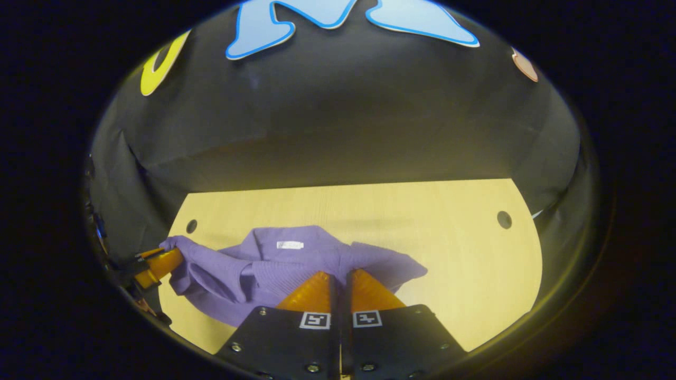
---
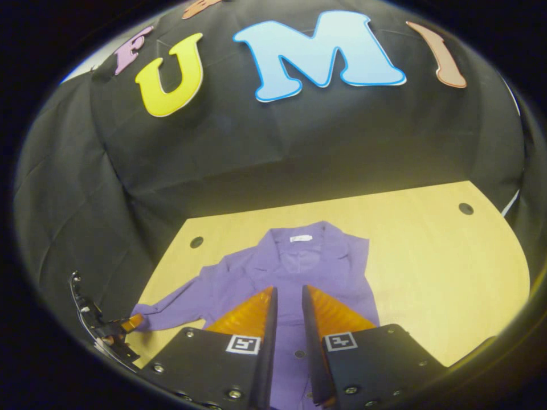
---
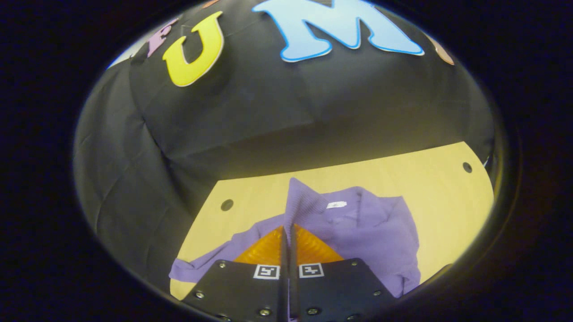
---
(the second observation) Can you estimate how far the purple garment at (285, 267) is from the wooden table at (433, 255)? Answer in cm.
Approximately 34.6 cm.
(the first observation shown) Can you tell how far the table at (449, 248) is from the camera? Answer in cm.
Approximately 27.1 cm.
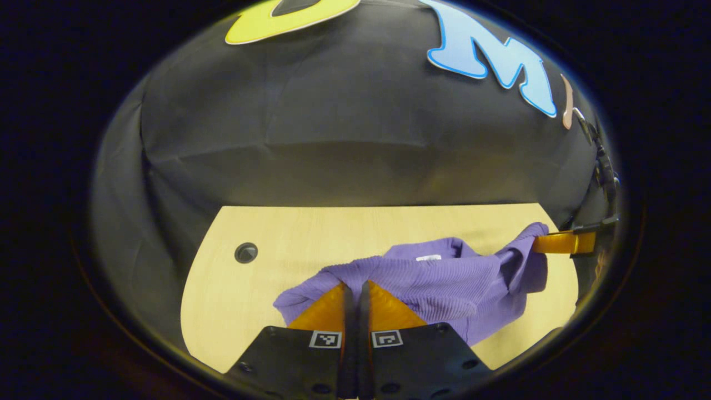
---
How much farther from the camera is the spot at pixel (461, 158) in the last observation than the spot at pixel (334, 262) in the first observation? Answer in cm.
18.5 cm.
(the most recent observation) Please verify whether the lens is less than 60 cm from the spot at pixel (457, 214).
Yep.
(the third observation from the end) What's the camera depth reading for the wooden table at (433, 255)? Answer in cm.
Approximately 26.8 cm.
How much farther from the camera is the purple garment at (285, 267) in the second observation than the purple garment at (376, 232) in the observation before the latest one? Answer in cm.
16.9 cm.
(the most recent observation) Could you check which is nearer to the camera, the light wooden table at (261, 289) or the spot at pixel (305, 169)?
The light wooden table at (261, 289).
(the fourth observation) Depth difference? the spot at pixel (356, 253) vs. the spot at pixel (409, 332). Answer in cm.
Approximately 26.9 cm.
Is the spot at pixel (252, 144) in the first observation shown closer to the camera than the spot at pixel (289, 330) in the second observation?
Nope.
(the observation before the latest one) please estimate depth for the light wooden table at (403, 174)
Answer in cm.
Approximately 32.1 cm.
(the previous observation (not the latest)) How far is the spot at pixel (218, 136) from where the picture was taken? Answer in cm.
Approximately 46.8 cm.
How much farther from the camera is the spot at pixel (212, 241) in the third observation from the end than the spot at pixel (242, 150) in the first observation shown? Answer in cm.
25.2 cm.
